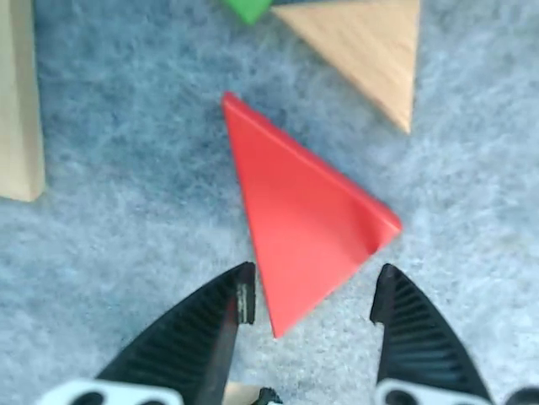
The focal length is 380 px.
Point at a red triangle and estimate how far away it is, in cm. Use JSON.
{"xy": [315, 225], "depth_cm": 12.1}
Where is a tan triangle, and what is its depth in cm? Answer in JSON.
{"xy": [367, 38], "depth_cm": 9.2}
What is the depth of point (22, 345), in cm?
17.3
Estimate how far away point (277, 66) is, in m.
0.105
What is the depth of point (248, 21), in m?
0.093
